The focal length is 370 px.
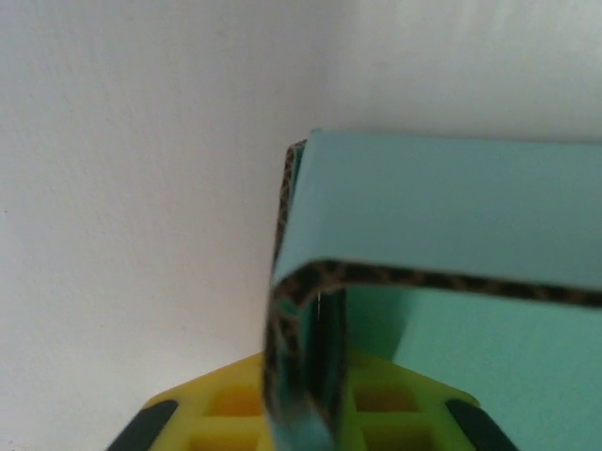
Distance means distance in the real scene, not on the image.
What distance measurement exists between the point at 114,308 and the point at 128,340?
15 mm

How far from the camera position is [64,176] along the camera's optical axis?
3.38 inches

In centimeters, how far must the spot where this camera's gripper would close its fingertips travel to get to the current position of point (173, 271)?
4.1

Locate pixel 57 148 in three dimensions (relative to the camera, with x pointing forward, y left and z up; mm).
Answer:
(82, 54, 17)

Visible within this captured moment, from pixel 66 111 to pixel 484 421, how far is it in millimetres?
97

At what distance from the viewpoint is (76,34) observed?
2.62 inches

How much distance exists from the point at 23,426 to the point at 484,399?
0.209 metres

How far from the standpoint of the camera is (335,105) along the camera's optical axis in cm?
6.4

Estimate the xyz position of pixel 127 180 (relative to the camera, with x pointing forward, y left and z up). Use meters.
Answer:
(0.083, 0.038, 0.010)

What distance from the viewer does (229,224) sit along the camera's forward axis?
83mm

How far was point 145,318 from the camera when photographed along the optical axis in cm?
11.0

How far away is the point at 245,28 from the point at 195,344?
8.9 cm

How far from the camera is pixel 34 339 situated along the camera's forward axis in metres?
0.131

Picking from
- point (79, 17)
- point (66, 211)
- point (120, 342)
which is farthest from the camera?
point (120, 342)

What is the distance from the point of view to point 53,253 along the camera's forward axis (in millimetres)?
102

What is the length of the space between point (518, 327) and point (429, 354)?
0.022 m

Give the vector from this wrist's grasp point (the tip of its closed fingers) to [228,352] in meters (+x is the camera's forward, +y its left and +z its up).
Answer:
(0.018, 0.023, -0.004)

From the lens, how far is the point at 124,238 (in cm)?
9.3

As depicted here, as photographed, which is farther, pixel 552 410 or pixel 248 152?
pixel 552 410

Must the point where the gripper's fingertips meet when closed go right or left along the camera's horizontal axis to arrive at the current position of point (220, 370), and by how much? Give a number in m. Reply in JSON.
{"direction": "left", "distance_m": 0.018}

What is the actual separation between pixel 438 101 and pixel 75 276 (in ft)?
0.345

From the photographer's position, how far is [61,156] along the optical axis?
8.3 cm

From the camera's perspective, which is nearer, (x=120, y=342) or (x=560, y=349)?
(x=560, y=349)

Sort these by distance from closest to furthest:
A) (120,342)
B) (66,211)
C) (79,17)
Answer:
(79,17), (66,211), (120,342)

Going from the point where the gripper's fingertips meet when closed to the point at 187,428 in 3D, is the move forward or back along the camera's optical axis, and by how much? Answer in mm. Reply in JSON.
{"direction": "back", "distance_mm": 35}

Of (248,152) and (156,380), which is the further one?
(156,380)

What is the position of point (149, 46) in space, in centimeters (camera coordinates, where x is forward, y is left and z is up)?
(6.5, 2.6, 3.2)
